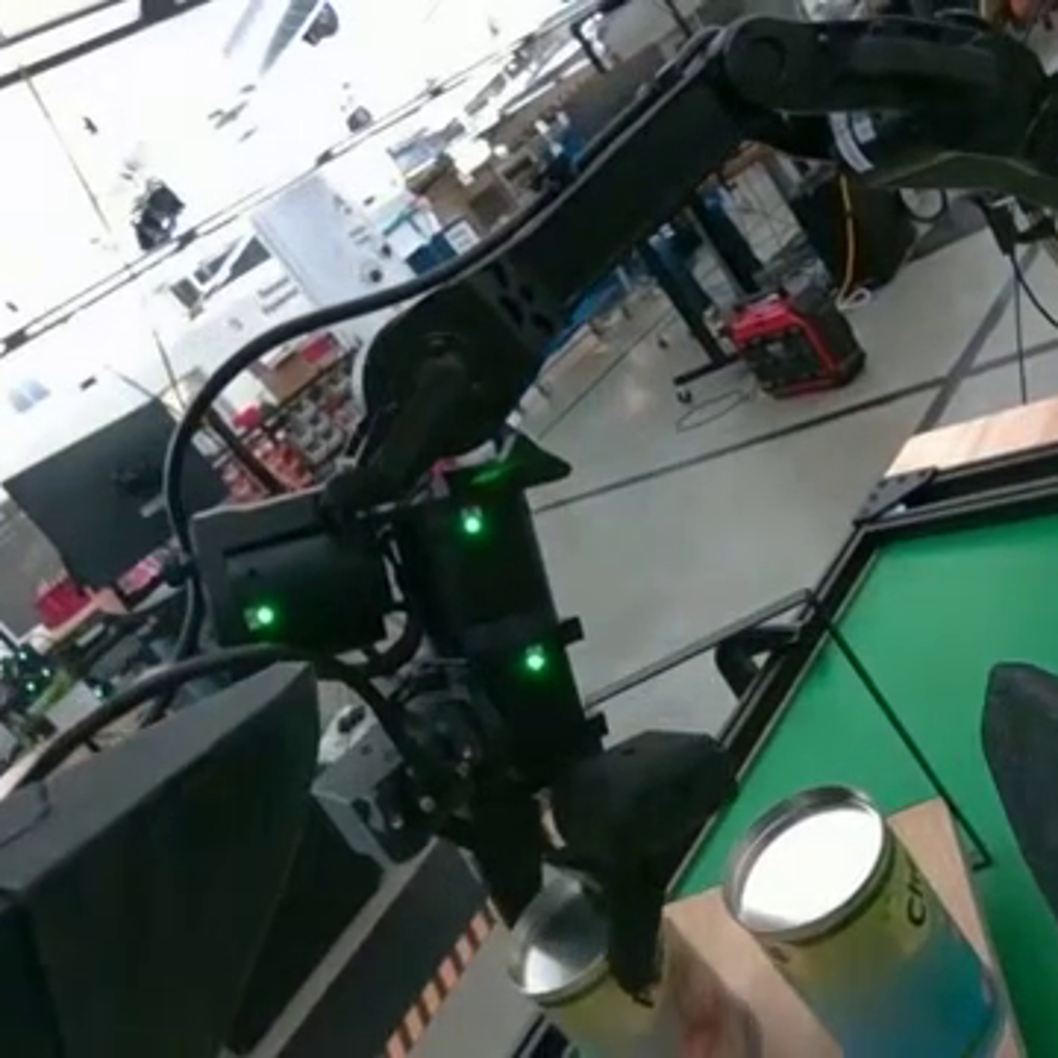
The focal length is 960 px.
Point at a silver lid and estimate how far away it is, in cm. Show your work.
Position in the image: (806, 862)
Edge pixels: (745, 927), (869, 802)
Apparent size = sqrt((869 - 745)**2 + (927 - 802)**2) = 176 px
Physical size ~ 6.5 cm
Depth = focal length * physical size / apparent size = 960 * 6.5 / 176 = 35.5 cm
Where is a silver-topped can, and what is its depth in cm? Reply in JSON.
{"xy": [556, 985], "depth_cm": 37.7}
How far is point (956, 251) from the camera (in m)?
4.197
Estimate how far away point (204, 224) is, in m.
4.614
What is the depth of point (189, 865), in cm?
7.7
